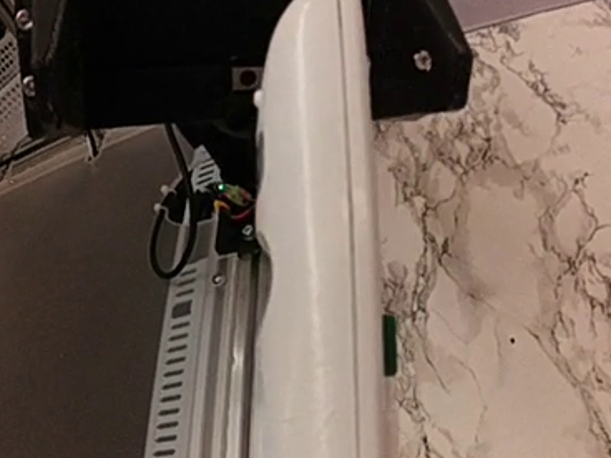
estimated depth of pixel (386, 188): 0.466 m
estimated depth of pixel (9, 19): 0.620 m
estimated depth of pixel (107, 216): 0.602 m
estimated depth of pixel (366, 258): 0.082 m
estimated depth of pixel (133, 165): 0.651 m
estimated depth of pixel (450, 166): 0.454 m
